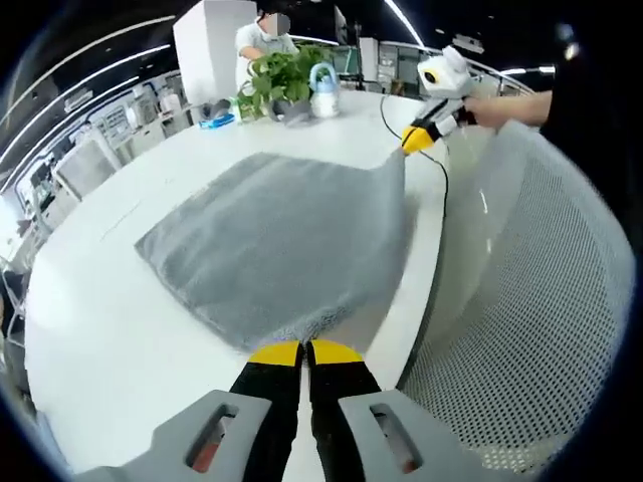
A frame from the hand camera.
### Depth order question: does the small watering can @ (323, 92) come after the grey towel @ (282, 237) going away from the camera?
Yes.

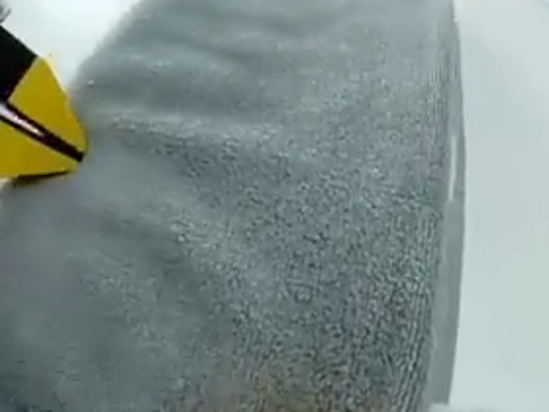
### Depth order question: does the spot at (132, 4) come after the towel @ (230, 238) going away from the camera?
Yes.

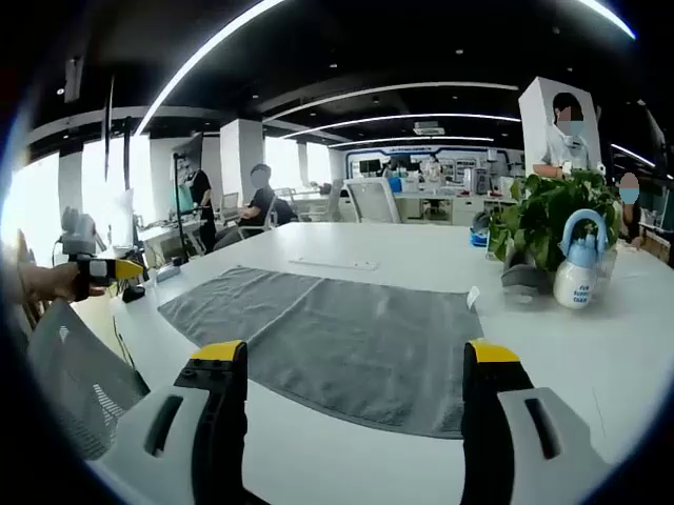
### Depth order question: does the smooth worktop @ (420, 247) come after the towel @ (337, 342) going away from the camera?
Yes.

